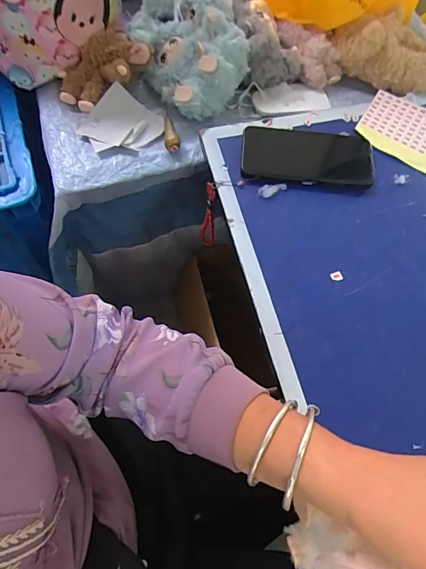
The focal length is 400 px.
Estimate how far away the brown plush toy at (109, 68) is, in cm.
55.4
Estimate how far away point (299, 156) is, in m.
0.51
